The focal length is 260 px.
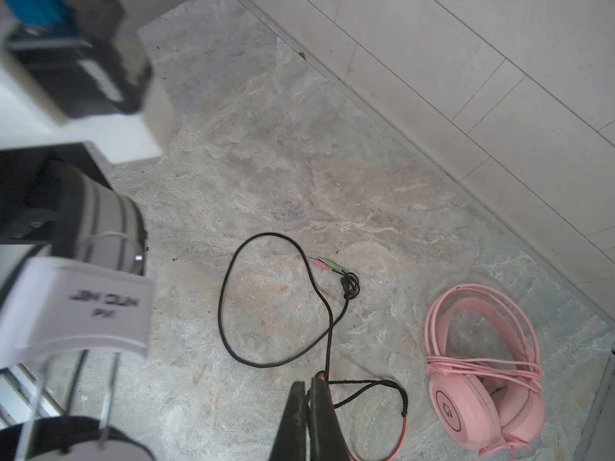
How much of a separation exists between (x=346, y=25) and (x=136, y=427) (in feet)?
2.407

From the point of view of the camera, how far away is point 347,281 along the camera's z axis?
17.66 inches

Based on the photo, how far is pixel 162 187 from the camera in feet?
1.518

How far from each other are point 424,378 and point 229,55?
0.703 m

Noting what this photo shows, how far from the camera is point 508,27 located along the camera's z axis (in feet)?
1.241

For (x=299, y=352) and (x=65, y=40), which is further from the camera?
(x=299, y=352)

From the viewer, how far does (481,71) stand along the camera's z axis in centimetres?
43.0

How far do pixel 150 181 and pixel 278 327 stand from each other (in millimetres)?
327

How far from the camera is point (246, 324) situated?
1.349 feet

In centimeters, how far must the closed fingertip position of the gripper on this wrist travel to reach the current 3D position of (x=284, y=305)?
34.6

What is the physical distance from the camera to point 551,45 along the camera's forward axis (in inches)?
14.18

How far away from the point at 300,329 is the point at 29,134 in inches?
15.11

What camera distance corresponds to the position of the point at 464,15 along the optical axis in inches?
15.85

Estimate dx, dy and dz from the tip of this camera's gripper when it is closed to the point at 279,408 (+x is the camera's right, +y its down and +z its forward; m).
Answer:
(-0.042, 0.199, 0.290)

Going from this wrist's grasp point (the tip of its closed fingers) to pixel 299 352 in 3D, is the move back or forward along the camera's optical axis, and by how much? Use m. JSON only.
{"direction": "forward", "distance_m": 0.319}

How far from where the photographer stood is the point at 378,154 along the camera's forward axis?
552 millimetres

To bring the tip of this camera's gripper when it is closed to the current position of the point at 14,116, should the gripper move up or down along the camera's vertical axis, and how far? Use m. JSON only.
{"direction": "up", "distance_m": 0.094}

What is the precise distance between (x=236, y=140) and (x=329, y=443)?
51.9 cm

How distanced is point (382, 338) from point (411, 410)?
0.113 m

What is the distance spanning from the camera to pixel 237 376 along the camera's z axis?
38.6 cm

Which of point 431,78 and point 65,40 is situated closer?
point 65,40

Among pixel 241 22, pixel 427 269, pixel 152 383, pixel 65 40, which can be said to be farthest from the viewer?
pixel 241 22

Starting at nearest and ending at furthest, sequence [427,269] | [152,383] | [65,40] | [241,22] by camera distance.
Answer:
[65,40], [152,383], [427,269], [241,22]

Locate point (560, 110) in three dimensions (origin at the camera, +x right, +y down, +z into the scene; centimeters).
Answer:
(37.0, -16.4, 39.2)

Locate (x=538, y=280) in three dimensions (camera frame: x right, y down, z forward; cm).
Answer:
(46.4, 9.5, 51.5)

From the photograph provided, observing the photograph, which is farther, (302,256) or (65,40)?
(302,256)

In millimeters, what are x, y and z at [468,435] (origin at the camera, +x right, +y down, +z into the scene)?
(215, 254, 327)
